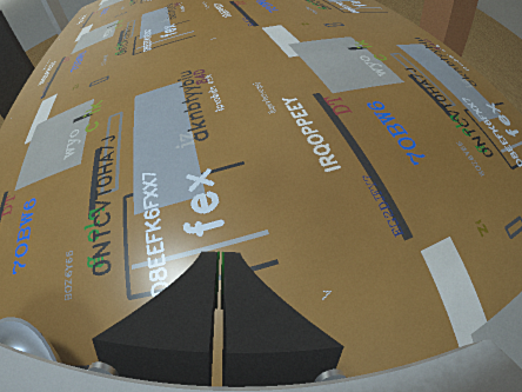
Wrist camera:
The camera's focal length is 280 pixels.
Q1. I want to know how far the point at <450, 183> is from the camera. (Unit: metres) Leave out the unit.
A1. 0.199

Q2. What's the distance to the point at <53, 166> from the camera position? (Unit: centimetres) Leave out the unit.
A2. 23.6

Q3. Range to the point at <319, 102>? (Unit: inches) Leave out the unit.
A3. 10.1

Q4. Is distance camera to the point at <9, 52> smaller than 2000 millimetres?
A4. Yes

